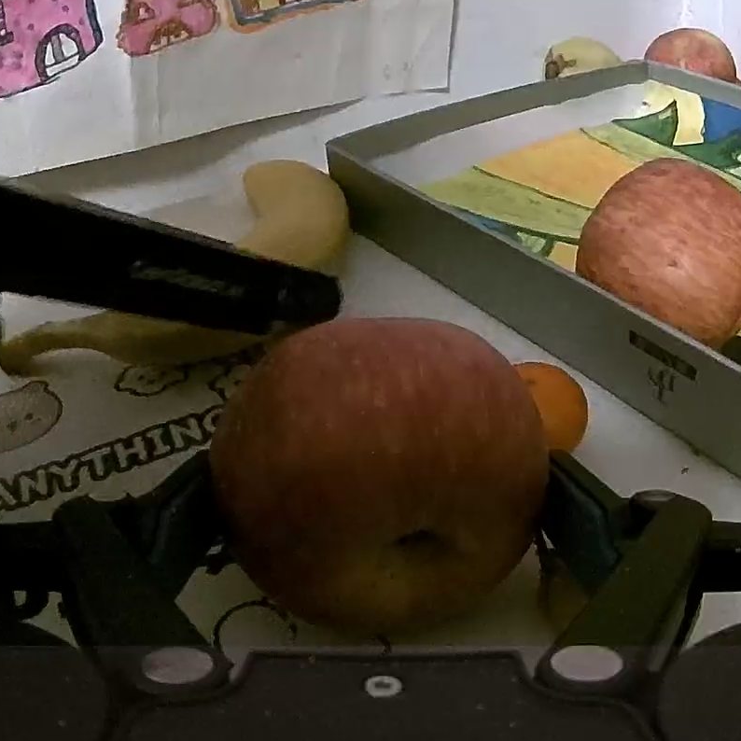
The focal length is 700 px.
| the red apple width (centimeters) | 5.7 |
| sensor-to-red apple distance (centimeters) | 10.5 |
